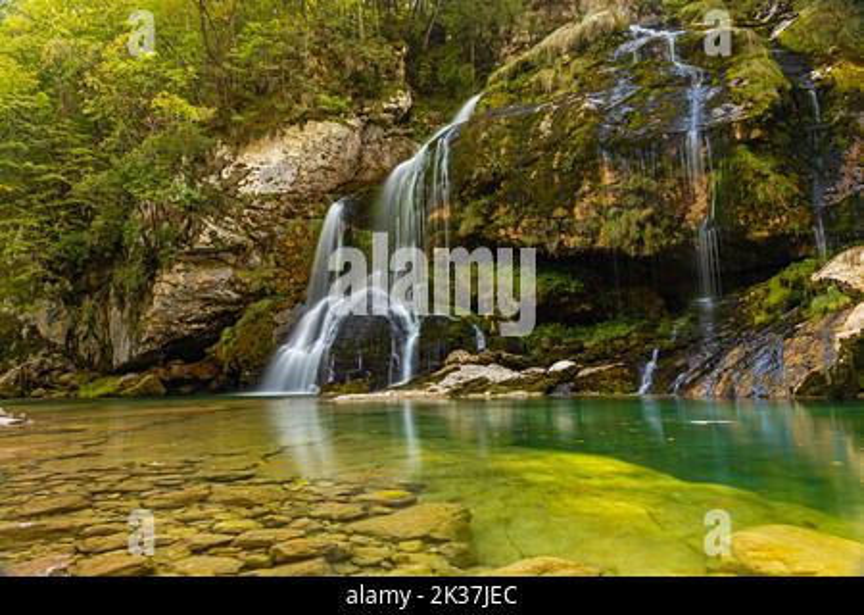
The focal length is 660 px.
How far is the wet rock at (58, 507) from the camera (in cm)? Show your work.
Endpoints: (18, 511), (89, 500)
Real size ≈ 36.6 cm
Size in the image = √((89 − 18)² + (511 − 500)²) = 72 px
Depth = focal length × real size / size in the image = 660 × 36.6 / 72 = 335.5 cm
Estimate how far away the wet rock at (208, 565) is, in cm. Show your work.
Endpoints: (173, 565), (243, 565)
Real size ≈ 24.9 cm
Size in the image = 243 − 173 = 70 px
Depth = focal length × real size / size in the image = 660 × 24.9 / 70 = 234.8 cm
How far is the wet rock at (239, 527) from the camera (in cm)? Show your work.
Endpoints: (212, 527), (260, 525)
Real size ≈ 20.9 cm
Size in the image = √((260 − 212)² + (527 − 525)²) = 48 px
Depth = focal length × real size / size in the image = 660 × 20.9 / 48 = 287.4 cm
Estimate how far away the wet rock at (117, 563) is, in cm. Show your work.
Endpoints: (70, 568), (153, 567)
Real size ≈ 29.5 cm
Size in the image = √((153 − 70)² + (568 − 567)²) = 83 px
Depth = focal length × real size / size in the image = 660 × 29.5 / 83 = 234.6 cm
